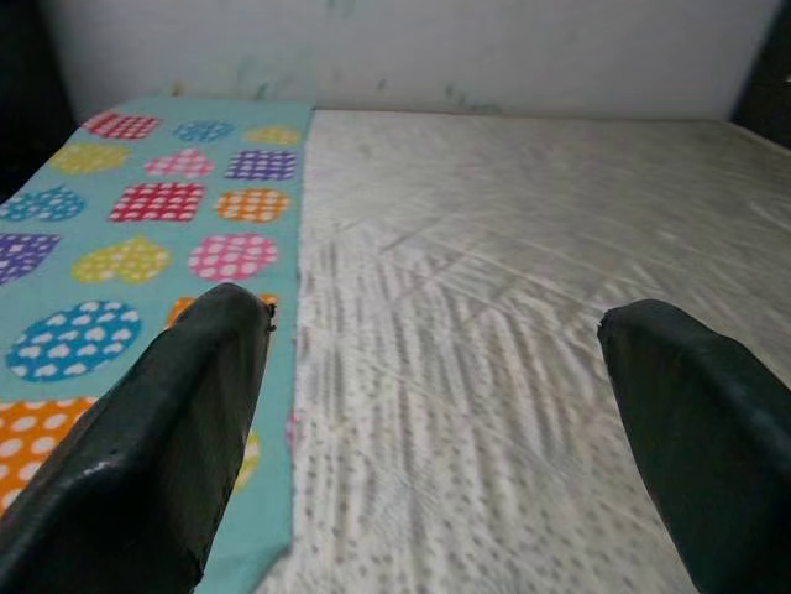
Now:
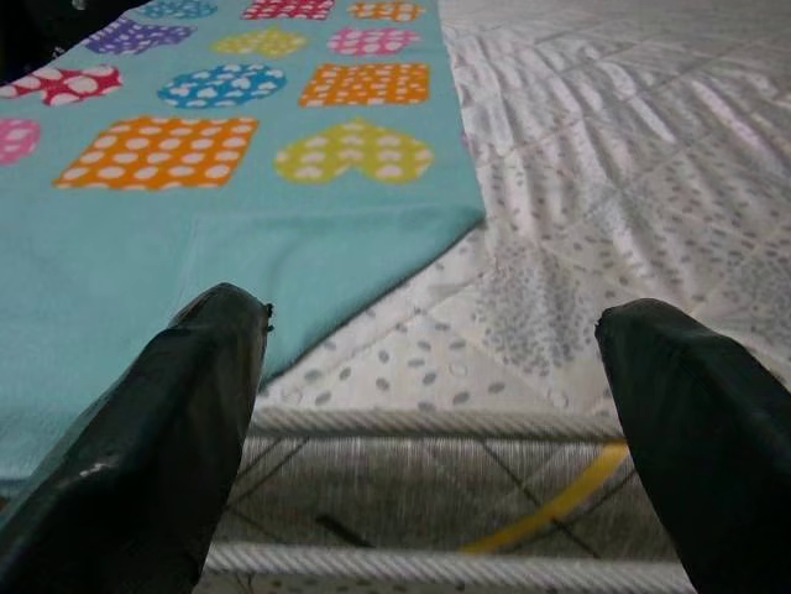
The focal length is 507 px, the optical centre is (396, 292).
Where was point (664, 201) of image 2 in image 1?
[442, 498]
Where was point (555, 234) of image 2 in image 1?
[347, 557]
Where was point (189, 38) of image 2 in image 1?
[50, 257]
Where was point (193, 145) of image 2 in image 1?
[35, 448]
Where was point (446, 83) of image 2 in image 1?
[289, 331]
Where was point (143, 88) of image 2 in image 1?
out of view
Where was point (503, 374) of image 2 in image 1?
out of view
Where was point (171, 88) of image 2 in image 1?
[21, 347]
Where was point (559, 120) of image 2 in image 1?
[378, 381]
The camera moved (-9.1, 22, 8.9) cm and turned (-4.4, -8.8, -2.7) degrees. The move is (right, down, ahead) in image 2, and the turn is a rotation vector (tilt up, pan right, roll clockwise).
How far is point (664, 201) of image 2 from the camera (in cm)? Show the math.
Same point in image 1: (442, 498)
Lens distortion: small
Without the rotation = (442, 498) rotated by (4.4, 8.8, 2.7) degrees = (511, 462)
Disparity in y = 462 - 201 = 261 px
Pixels from centre = 462 - 292 = 170 px
Depth = (focal length * move down - pixels from centre * move ahead) / disparity = (507 * 22 - 170 * 8.9) / 261 = (11154 - 1513) / 261 = 9641 / 261 = 36.9 cm
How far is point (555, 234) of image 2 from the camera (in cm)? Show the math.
Same point in image 1: (347, 557)
Lens distortion: small
Without the rotation = (347, 557) rotated by (4.4, 8.8, 2.7) degrees = (414, 507)
Disparity in y = 507 - 234 = 273 px
Pixels from centre = 507 - 292 = 215 px
Depth = (focal length * move down - pixels from centre * move ahead) / disparity = (507 * 22 - 215 * 8.9) / 273 = (11154 - 1913.5) / 273 = 9240.5 / 273 = 33.8 cm
